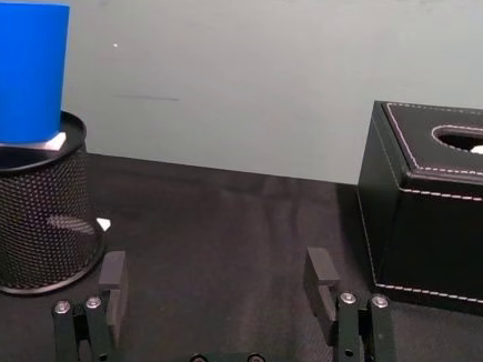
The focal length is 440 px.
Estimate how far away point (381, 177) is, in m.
0.31
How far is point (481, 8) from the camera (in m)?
0.60
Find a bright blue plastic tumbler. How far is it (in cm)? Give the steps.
Pixel: (14, 38)
Endpoints: (13, 1), (13, 143)
Size in the image = 143 − 1 = 142 px
True size ≈ 8.1 cm
Depth = focal length × true size ÷ size in the image = 440 × 8.1 ÷ 142 = 25.1 cm
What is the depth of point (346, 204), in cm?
38.2
